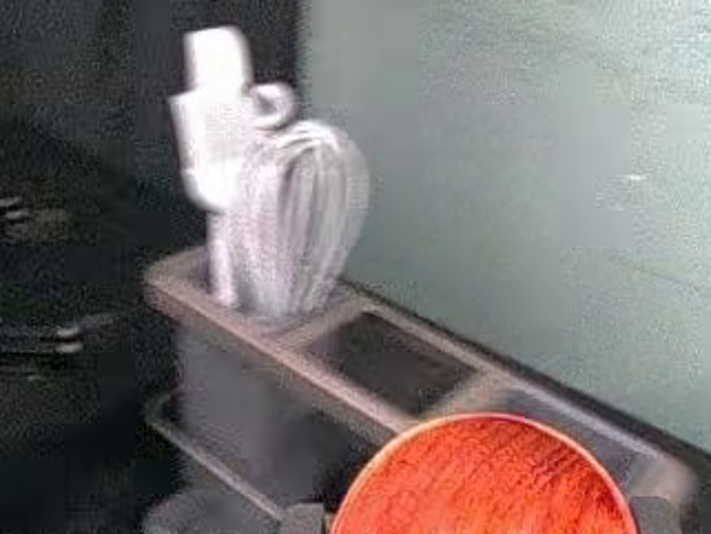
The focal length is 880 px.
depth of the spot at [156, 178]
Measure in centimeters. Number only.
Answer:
106.5
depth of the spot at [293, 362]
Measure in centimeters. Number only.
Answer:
34.7
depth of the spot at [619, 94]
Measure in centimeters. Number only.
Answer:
81.6
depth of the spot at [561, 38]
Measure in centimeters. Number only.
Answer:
83.1
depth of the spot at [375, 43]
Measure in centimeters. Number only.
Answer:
96.8
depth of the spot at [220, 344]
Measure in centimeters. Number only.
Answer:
37.3
